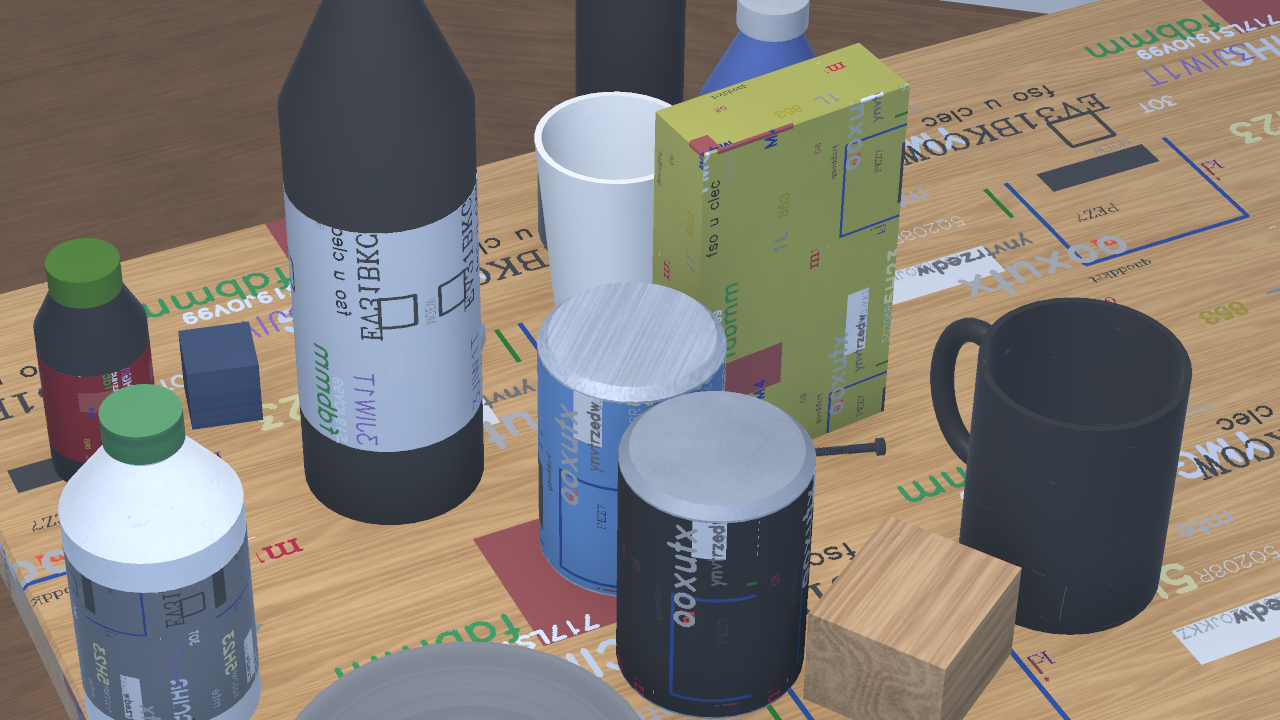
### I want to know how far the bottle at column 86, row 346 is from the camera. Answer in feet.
4 ft

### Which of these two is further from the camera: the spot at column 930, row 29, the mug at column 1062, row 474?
the spot at column 930, row 29

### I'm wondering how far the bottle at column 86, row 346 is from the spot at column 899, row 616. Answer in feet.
1 ft

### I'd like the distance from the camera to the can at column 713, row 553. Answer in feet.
4 ft

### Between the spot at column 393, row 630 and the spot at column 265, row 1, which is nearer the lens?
the spot at column 393, row 630

